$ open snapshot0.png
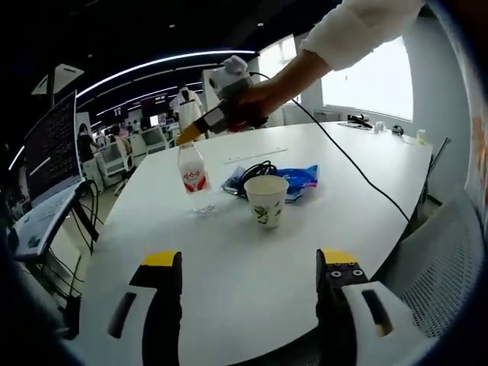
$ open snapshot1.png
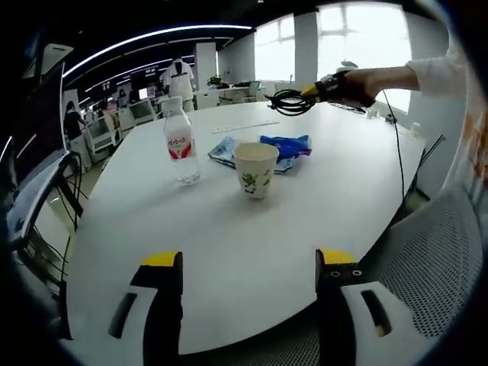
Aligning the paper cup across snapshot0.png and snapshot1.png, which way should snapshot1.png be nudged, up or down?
down
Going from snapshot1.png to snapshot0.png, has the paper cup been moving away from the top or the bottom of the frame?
the top
